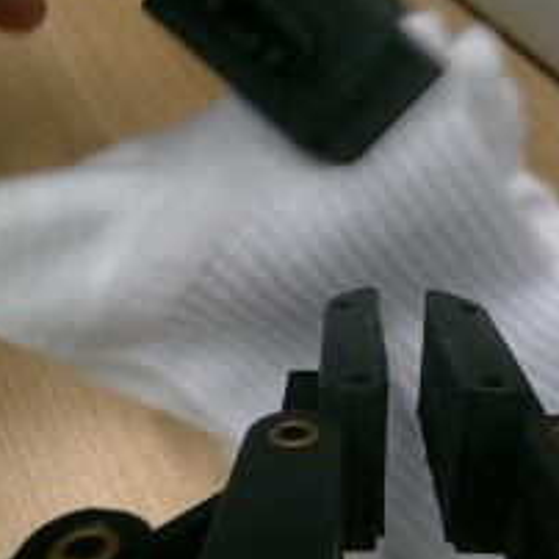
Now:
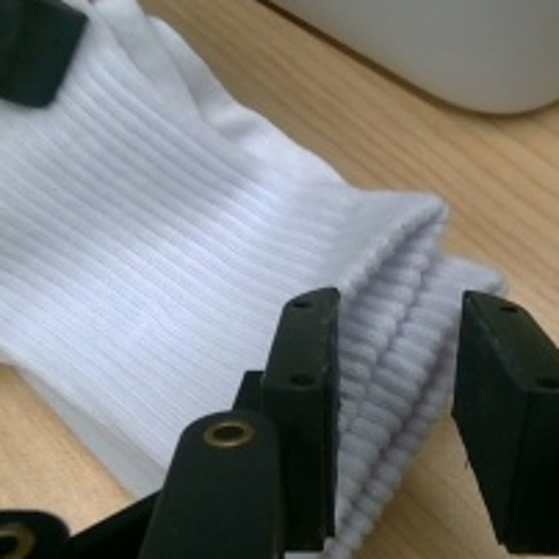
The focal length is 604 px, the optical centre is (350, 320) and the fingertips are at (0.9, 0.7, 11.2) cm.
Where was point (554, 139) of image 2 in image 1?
out of view
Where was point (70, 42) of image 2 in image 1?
[411, 97]
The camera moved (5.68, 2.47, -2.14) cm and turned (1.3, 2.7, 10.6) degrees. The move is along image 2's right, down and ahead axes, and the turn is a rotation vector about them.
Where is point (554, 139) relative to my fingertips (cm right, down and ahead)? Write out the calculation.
Same point in image 1: out of view, so can't triangulate
Depth by eye ~ 17.1 cm
Right of the camera = (x - centre x) * depth / focal length = (554 - 350) * 17.1 / 604 = 5.8 cm
Down from the camera = (y - centre y) * depth / focal length = (139 - 320) * 17.1 / 604 = -5.1 cm
From the fingertips = (right, down, depth) - fingertips = (5.8, -5.1, 17.1) - (0.9, 0.7, 11.2) = (4.9, -5.8, 5.9) cm
Between the fingers? no
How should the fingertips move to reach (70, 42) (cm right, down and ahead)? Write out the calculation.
Same point in image 1: (411, 97)
Lens distortion: small
With the camera's turn undone = (411, 97) rotated by (-1.3, -2.7, -10.6) degrees = (342, 108)
Disparity in x = 342 - 70 = 272 px
Pixels from centre = 342 - 350 = -8 px
Depth = (focal length * move right - pixels from centre * move ahead) / disparity = (604 * 5.68 - (-8) * (-2.14)) / 272 = (3430.72 - 17.12) / 272 = 3413.6 / 272 = 12.5 cm
Right of the camera = (x - centre x) * depth / focal length = (70 - 350) * 12.5 / 604 = -5.8 cm
Down from the camera = (y - centre y) * depth / focal length = (42 - 320) * 12.5 / 604 = -5.8 cm
From the fingertips = (right, down, depth) - fingertips = (-5.8, -5.8, 12.5) - (0.9, 0.7, 11.2) = (-6.7, -6.5, 1.3) cm
Between the fingers? no
